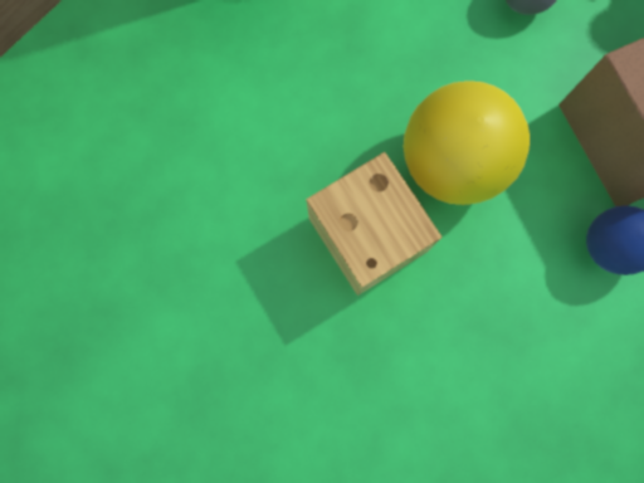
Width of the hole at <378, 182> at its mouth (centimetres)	1.1
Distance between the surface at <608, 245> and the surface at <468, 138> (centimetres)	11.0
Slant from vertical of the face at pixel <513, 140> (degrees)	53
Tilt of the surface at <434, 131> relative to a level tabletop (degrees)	40
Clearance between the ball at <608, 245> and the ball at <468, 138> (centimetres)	5.7
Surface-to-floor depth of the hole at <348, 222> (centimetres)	0.3
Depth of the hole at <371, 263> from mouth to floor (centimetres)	0.7
